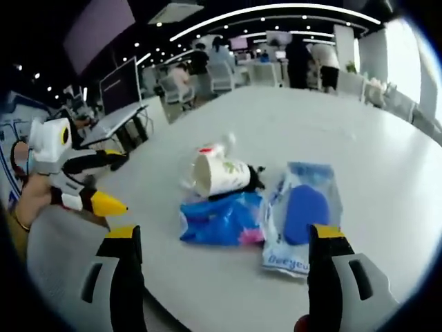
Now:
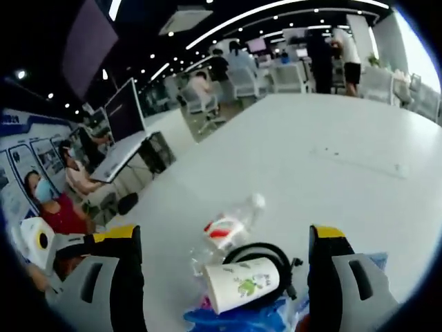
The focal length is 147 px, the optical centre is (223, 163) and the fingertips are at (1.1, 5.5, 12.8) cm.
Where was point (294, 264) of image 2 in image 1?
[259, 170]
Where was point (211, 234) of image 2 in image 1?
[200, 150]
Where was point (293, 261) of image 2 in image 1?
[258, 169]
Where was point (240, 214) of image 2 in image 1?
[219, 143]
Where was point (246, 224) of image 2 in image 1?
[223, 150]
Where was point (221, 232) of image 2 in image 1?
[207, 149]
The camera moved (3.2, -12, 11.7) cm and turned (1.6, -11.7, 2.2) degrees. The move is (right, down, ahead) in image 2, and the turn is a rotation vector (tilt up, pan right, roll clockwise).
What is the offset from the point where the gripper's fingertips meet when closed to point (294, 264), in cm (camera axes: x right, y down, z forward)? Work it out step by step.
Match in image 1: (259, 170)
Lens distortion: too large to triangulate
Depth ≈ 15.0 cm
Right of the camera ≈ 9.8 cm
Down from the camera ≈ 14.0 cm
From the fingertips = (right, down, depth) − fingertips = (9.8, 14.0, 15.0) − (1.1, 5.5, 12.8) = (8.7, 8.5, 2.2) cm
Between the fingers? no
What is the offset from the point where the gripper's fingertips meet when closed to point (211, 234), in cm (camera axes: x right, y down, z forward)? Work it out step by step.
Match in image 1: (200, 150)
Lens distortion: too large to triangulate
Depth ≈ 19.8 cm
Right of the camera ≈ -1.8 cm
Down from the camera ≈ 10.4 cm
From the fingertips = (right, down, depth) − fingertips = (-1.8, 10.4, 19.8) − (1.1, 5.5, 12.8) = (-2.9, 4.9, 7.0) cm
Between the fingers? no
